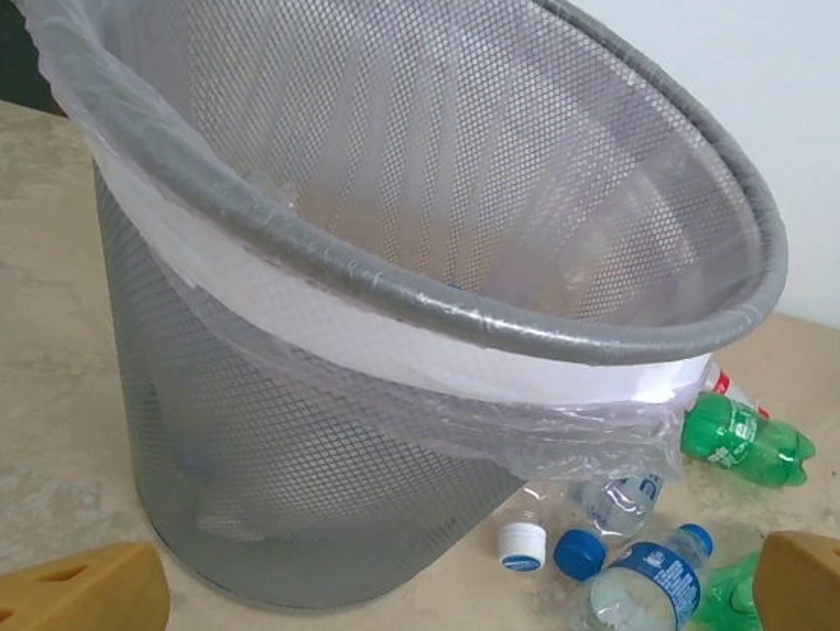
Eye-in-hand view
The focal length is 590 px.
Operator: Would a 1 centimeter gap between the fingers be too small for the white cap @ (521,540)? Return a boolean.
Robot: true
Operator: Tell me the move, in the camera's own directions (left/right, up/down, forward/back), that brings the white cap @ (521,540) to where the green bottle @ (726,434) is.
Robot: right by 19.4 centimeters, up by 4.7 centimeters, forward by 13.4 centimeters
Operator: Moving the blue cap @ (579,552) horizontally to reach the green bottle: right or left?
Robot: right
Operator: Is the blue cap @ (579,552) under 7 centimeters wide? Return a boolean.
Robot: true
